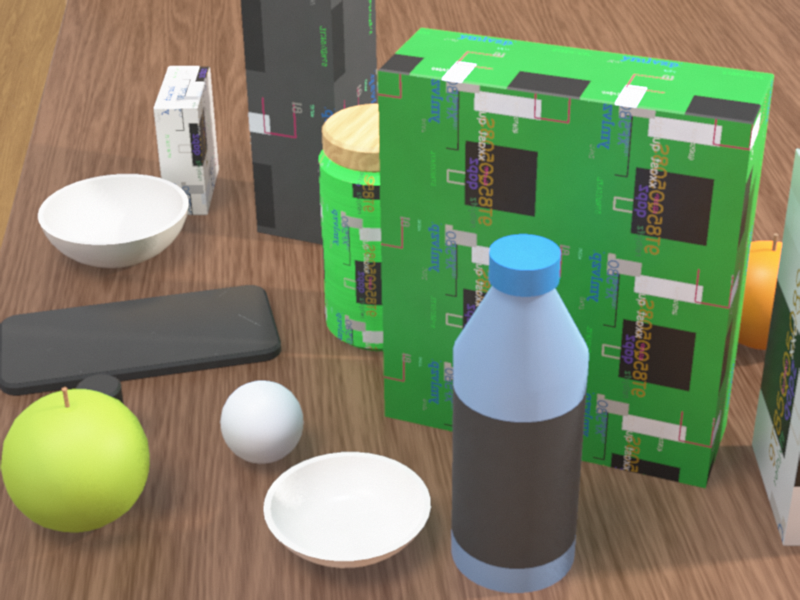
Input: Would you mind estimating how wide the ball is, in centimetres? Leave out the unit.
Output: 4.1
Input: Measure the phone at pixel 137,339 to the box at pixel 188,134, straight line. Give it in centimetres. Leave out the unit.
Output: 17.5
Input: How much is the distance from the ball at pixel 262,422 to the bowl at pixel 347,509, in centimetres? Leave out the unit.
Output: 6.2
